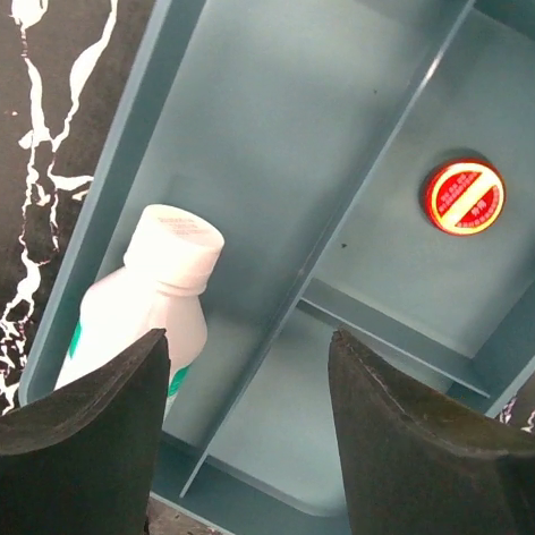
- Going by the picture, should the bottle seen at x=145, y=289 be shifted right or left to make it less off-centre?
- Right.
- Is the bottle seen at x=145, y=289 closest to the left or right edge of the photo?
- Left.
